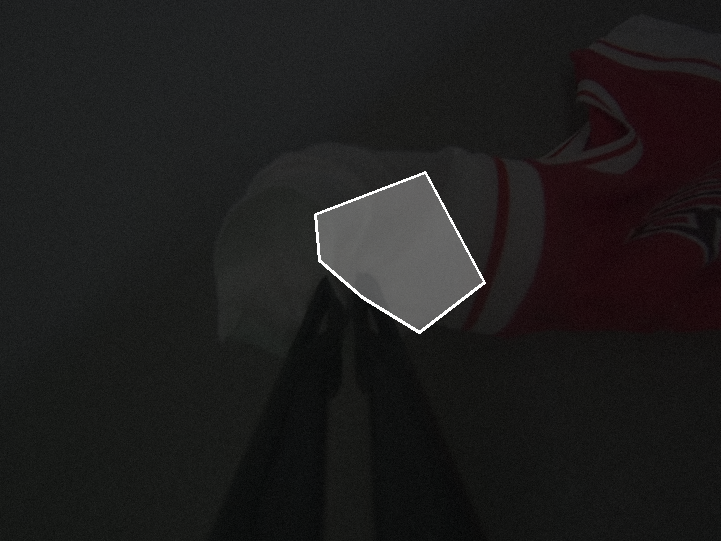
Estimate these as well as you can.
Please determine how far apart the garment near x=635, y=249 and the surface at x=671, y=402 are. About 8.5 centimetres.
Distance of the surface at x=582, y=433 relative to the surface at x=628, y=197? My estimate is 13.0 centimetres.
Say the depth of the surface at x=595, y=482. 18.0 centimetres.
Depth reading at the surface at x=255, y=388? 25.6 centimetres or so.
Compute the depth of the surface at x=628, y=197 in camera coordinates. About 19.5 centimetres from the camera.
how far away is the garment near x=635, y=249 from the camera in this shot The garment near x=635, y=249 sits about 17.6 centimetres away.
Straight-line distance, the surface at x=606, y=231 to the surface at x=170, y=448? About 30.1 centimetres apart.
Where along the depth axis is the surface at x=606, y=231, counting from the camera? Depth: 18.3 centimetres.
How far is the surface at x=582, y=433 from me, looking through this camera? I'd say 19.0 centimetres.
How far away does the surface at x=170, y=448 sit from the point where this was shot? 25.2 centimetres, roughly.
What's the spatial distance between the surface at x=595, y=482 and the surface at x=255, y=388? roughly 20.6 centimetres
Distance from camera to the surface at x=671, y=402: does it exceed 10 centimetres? yes
